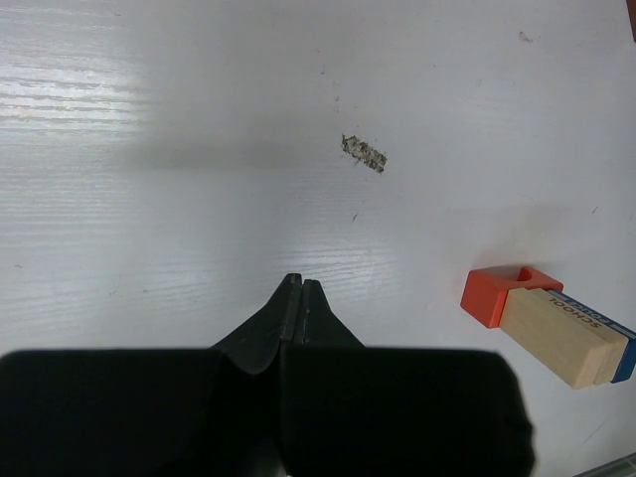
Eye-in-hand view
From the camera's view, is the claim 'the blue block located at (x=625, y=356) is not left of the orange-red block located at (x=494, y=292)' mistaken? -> no
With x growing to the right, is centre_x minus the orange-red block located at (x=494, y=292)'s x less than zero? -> yes
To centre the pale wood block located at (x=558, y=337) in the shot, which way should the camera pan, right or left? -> right
